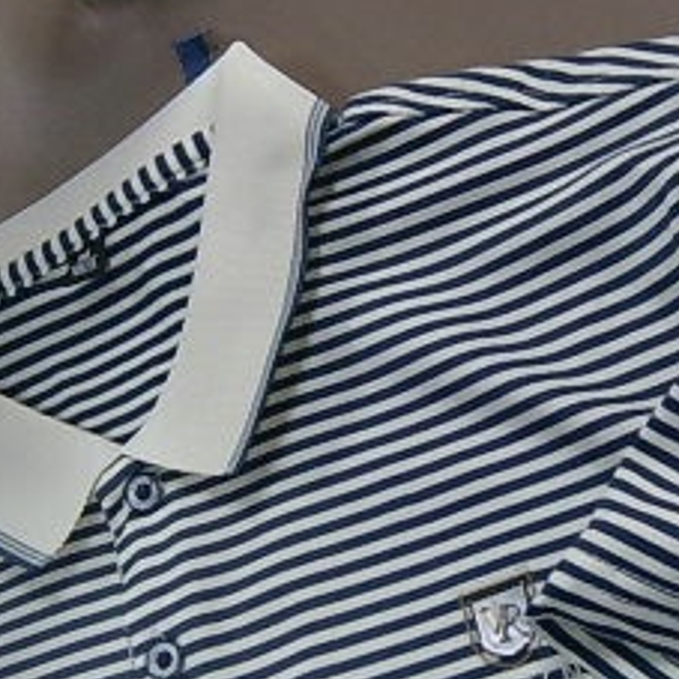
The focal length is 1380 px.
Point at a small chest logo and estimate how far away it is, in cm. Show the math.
Location: (501, 626)
Opposite edges: (494, 586), (510, 665)
Span in pixels = sqrt((510 - 494)**2 + (665 - 586)**2) = 81 px
Actual span ~ 2.0 cm
Depth = focal length * actual span / span in pixels = 1380 * 2.0 / 81 = 34.1 cm
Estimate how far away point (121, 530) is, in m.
0.401
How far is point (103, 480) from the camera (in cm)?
40.3
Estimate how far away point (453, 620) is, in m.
0.354
